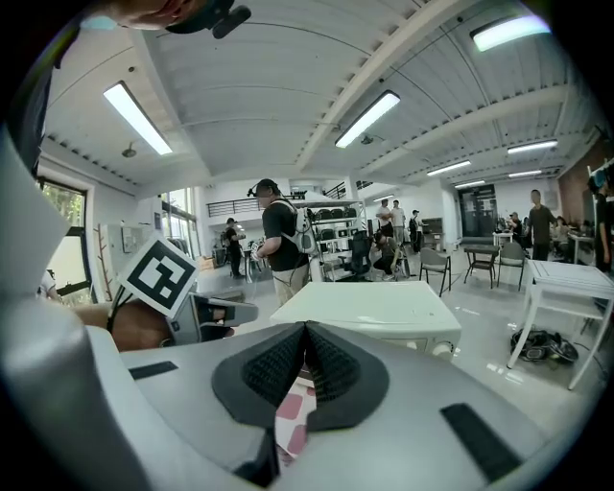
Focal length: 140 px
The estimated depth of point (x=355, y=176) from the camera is 3.66 meters.
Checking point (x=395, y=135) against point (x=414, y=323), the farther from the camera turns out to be point (x=395, y=135).
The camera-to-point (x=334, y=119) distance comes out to 1.53 meters.
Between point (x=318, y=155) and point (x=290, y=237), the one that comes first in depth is point (x=290, y=237).
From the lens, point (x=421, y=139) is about 2.00 meters away.
